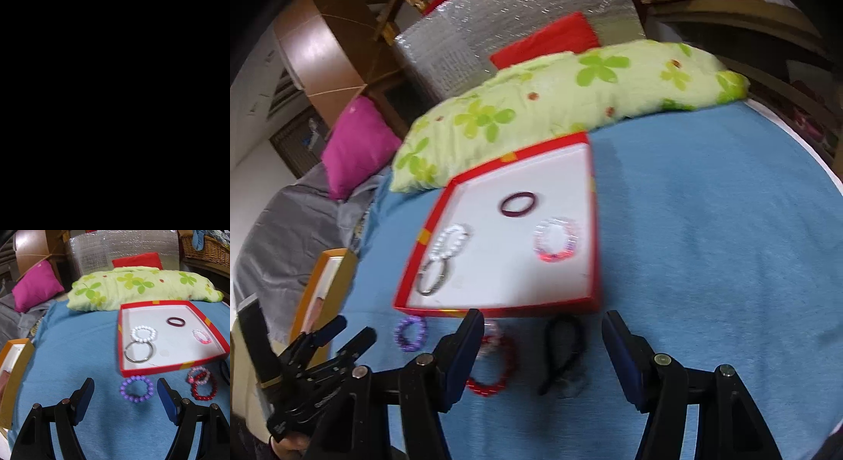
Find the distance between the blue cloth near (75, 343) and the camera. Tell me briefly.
Close to 0.32 m.
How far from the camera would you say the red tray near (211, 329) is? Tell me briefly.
0.21 m, roughly.
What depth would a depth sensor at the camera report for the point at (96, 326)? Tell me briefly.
About 0.35 m.
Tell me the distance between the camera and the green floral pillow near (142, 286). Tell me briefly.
Estimated at 0.38 m.
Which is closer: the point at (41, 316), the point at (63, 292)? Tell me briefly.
Closer: the point at (41, 316)
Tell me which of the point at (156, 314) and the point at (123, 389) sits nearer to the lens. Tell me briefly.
Going with the point at (123, 389).
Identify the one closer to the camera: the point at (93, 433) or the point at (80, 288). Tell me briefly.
The point at (93, 433), by the look of it.
